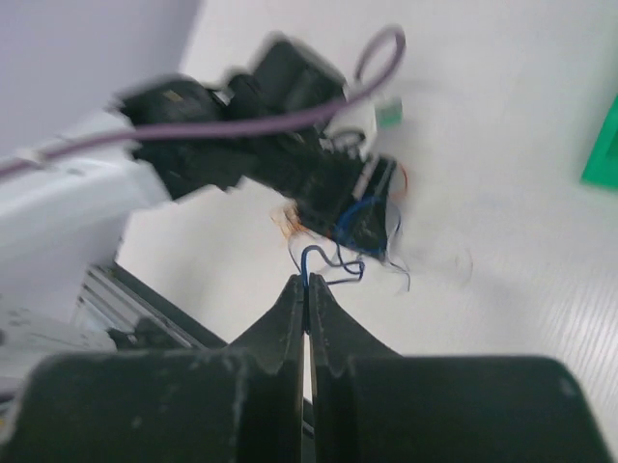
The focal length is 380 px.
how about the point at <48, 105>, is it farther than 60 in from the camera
No.
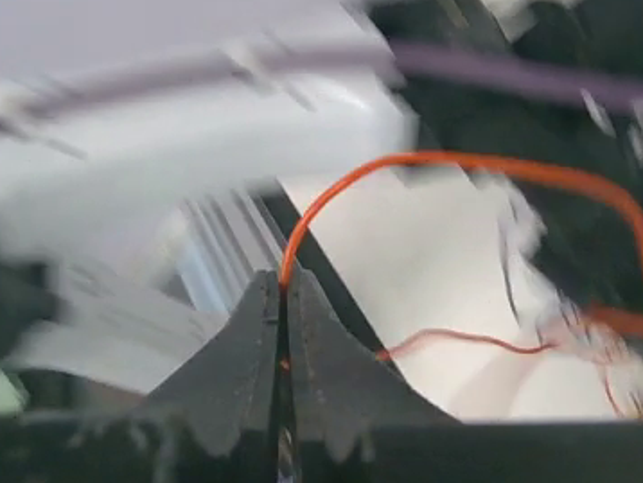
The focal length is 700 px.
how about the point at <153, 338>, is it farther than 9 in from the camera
Yes.
